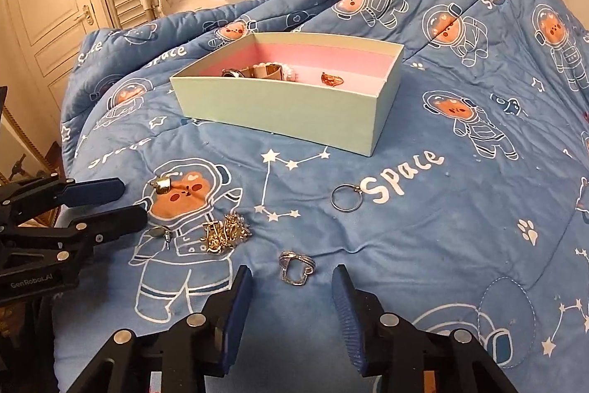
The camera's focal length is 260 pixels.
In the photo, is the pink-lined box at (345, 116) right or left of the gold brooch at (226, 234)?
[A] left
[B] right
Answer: B
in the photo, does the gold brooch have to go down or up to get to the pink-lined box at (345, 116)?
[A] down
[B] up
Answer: B
